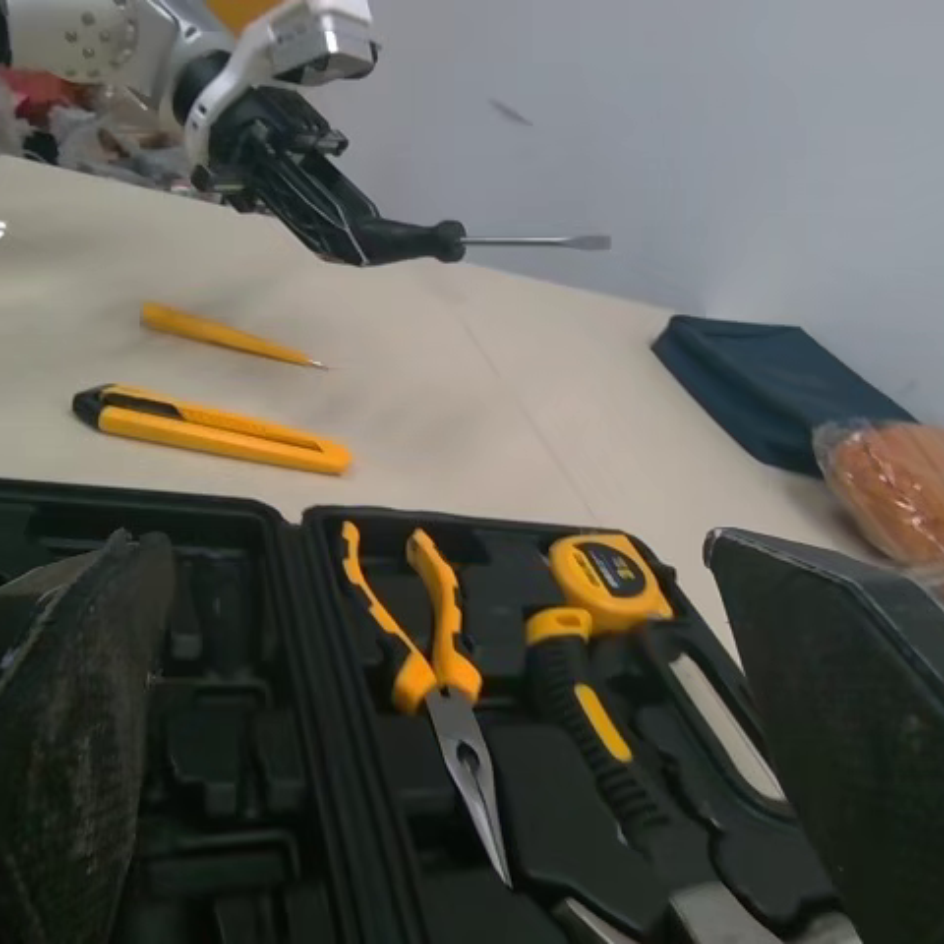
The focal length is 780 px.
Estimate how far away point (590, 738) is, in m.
0.281
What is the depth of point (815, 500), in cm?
59.4
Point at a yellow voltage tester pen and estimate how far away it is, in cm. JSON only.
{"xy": [113, 408], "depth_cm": 38.8}
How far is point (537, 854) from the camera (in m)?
0.236
